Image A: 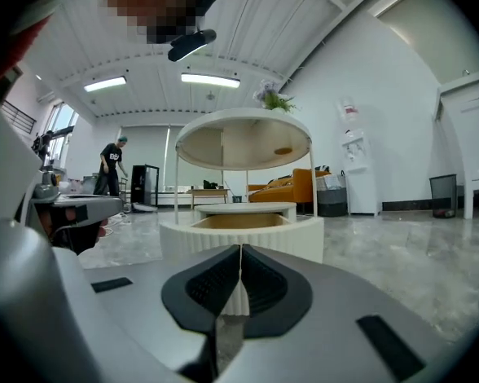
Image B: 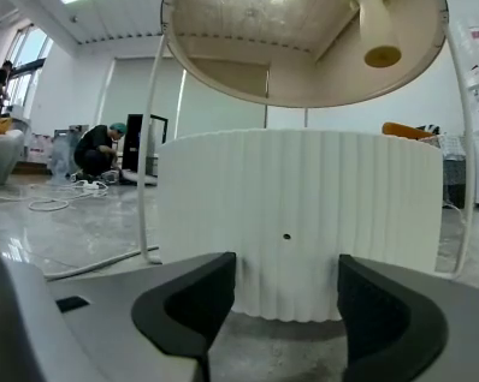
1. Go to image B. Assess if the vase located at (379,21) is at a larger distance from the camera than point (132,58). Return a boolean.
False
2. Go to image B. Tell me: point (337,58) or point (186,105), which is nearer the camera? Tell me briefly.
Should be point (337,58).
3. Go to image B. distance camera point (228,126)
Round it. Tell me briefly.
The camera is 341 cm from point (228,126).
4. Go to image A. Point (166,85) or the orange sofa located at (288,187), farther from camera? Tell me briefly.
Point (166,85), by depth.
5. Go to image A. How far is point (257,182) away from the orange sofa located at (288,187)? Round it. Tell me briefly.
I'd say 232 cm.
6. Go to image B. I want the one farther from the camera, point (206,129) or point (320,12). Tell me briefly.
That's point (206,129).
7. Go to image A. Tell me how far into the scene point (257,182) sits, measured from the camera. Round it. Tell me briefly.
Looks like 377 cm.
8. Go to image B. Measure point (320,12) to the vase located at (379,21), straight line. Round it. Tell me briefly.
They're about 11 cm apart.
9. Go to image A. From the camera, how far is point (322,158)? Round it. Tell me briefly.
Point (322,158) sits about 159 cm away.
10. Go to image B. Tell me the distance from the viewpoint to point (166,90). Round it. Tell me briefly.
I'd estimate 333 cm.
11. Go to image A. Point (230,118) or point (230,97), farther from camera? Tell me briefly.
Point (230,97) lies farther out.
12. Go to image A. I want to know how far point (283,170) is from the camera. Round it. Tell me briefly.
254 cm from the camera.
